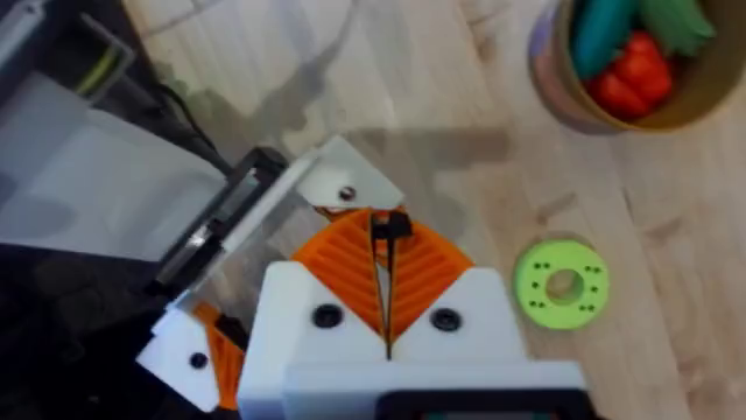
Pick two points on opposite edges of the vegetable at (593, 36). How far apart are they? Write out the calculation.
Actual size ≈ 3.7 cm
Edges: (573, 34), (624, 41)
Size in the image = √((624 - 573)² + (41 - 34)²) = 51 px
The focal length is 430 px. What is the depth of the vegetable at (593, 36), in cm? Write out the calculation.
Distance from the camera = focal length · actual size / size in the image = 430 · 3.7 / 51 = 31.2 cm
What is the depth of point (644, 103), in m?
0.353
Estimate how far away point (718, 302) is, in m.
0.433
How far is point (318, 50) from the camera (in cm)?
39.7
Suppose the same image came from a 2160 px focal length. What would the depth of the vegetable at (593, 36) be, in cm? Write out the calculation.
Distance from the camera = focal length · actual size / size in the image = 2160 · 3.7 / 51 = 156.7 cm
